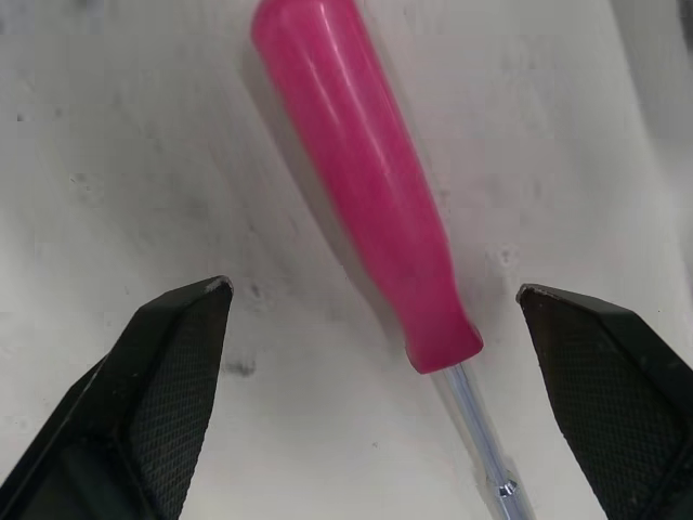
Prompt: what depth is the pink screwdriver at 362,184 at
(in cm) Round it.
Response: Approximately 8 centimeters

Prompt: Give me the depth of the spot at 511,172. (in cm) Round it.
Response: Approximately 10 centimeters

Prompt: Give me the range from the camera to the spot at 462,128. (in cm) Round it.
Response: Approximately 10 centimeters

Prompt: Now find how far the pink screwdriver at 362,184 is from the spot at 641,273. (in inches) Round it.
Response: Approximately 3 inches

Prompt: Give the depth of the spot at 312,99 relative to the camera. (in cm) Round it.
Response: Approximately 8 centimeters

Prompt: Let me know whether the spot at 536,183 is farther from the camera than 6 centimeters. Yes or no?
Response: Yes

